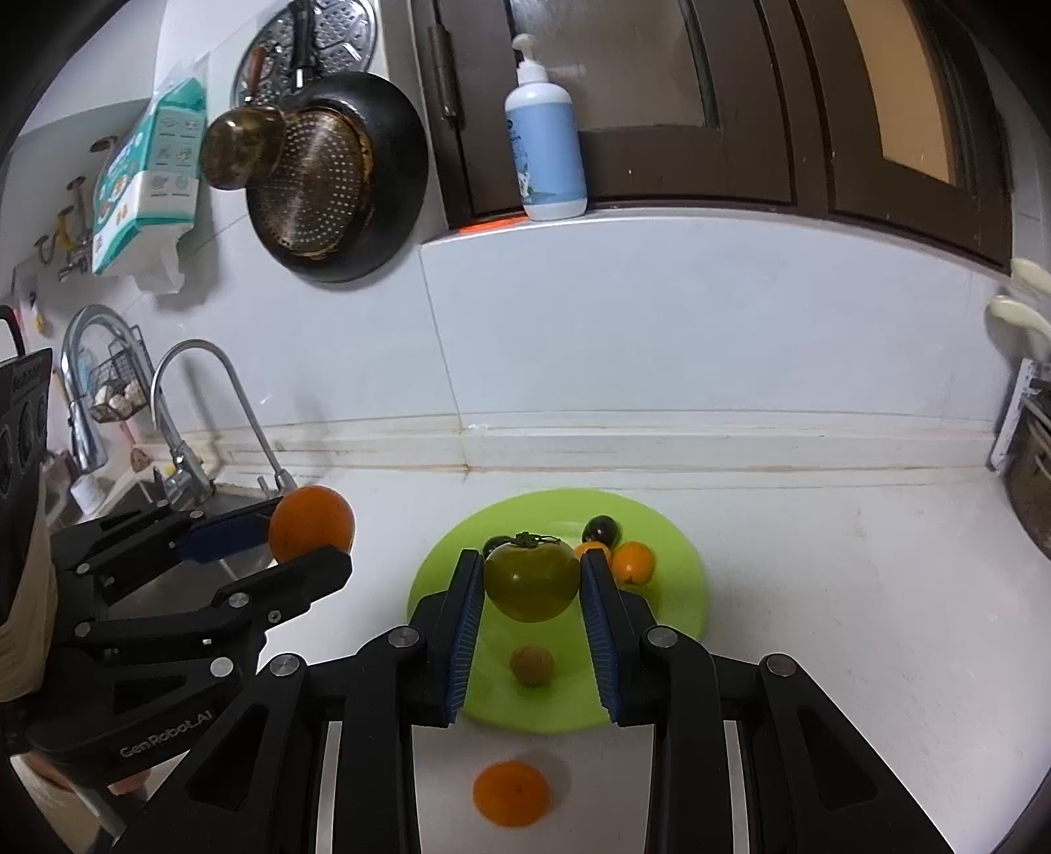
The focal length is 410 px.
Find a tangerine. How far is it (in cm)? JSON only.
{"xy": [511, 791], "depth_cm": 15.1}
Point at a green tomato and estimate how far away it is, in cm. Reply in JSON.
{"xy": [531, 577], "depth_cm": 11.0}
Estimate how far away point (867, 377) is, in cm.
29.8
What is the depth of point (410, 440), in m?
0.45
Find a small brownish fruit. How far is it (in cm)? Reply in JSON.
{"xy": [531, 665], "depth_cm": 22.2}
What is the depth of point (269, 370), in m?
0.45
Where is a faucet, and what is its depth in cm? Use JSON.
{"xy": [243, 397], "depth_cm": 36.2}
